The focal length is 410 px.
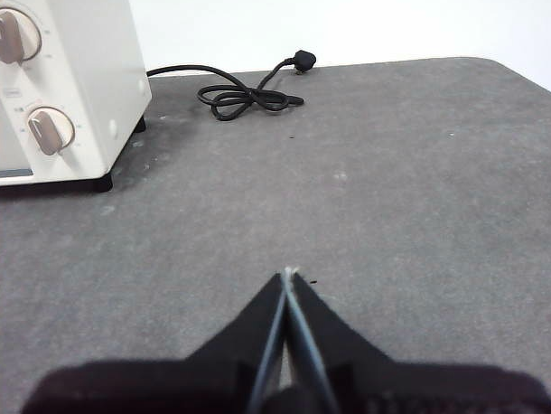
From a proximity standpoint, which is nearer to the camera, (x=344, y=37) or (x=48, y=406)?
(x=48, y=406)

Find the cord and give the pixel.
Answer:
(250, 96)

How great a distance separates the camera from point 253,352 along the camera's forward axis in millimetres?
81

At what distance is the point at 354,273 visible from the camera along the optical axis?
0.988 feet

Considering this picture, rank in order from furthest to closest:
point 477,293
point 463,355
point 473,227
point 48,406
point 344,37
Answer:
point 344,37
point 473,227
point 477,293
point 463,355
point 48,406

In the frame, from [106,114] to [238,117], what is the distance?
0.671 ft

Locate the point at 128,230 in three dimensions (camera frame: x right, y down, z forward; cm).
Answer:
(-12.7, 2.1, 35.8)

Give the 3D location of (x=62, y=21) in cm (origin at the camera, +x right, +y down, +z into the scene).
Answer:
(-16.4, -14.3, 31.9)

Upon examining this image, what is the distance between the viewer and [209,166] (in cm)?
44.8

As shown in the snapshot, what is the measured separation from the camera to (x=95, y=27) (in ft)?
1.238

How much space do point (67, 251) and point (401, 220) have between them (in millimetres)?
280

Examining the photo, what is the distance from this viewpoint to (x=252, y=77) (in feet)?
2.319

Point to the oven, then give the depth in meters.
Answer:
(59, 82), 0.329 meters

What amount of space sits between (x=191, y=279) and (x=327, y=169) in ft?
0.643

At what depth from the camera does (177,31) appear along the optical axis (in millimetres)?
689

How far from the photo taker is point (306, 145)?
1.575 feet

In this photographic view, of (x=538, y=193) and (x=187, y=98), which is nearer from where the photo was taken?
(x=538, y=193)

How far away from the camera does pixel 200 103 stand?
24.10 inches

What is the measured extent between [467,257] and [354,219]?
0.095 meters
